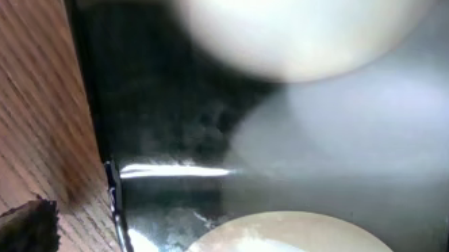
Distance of the phone located at (249, 129) from the gripper fingertips?
=> 2.8cm
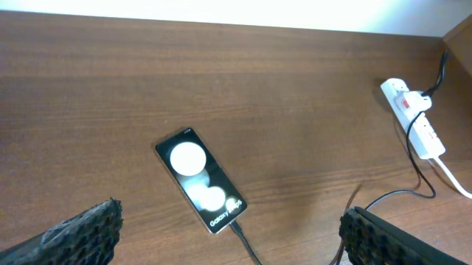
Distance of the phone located at (214, 196) from the gripper fingertips?
=> 28.4cm
